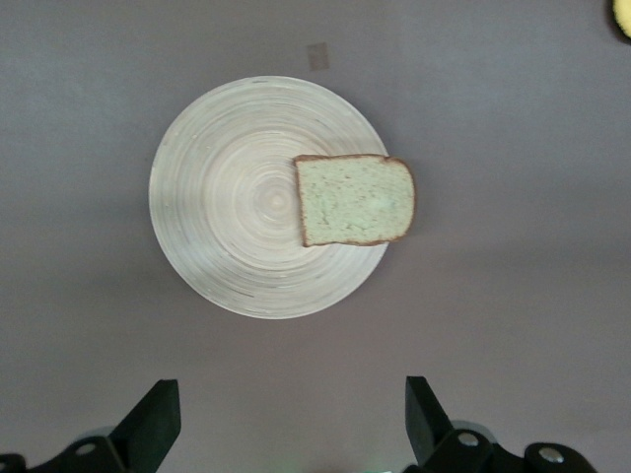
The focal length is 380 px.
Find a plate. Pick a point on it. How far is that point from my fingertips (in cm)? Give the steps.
Where the fingertips would meet: pixel (294, 385), depth ≈ 16.4 cm
Plate: pixel (224, 207), depth ≈ 50.0 cm
Forward = object depth - fingertip depth = 50.0 - 16.4 = 33.6 cm
Right of the fingertips ≈ -11.3 cm
Down from the fingertips ≈ -10.6 cm
Straight-line distance = √(forward² + right² + down²) = √(33.6² + (-11.3)² + (-10.6)²) = 37.0 cm
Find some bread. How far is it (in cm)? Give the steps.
Pixel: (358, 197)
Edges: (299, 200), (415, 198)
Size in the image = √((415 - 299)² + (200 - 198)²) = 116 px
Physical size ≈ 14.0 cm
Depth = focal length × physical size / size in the image = 380 × 14.0 / 116 = 45.9 cm
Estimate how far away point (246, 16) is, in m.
0.449
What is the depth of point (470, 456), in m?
0.096
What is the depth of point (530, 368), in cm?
58.6
